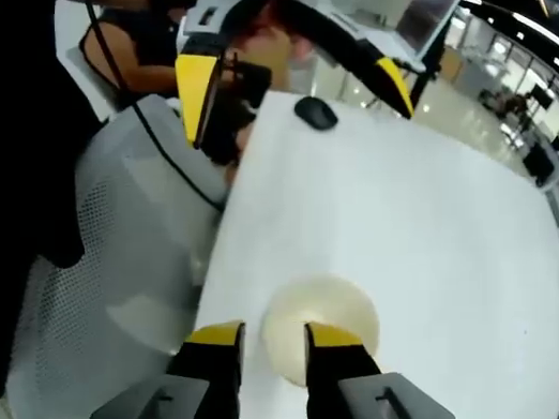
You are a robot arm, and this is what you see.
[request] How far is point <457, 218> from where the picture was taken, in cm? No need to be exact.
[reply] 32 cm or so.
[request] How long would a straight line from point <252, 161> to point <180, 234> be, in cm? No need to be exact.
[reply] Roughly 16 cm.
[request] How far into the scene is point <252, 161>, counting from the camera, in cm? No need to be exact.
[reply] Its depth is about 34 cm.
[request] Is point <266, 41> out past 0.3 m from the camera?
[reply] no
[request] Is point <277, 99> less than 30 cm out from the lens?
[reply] no
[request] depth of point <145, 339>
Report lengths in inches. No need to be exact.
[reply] Roughly 7 in from the viewpoint.
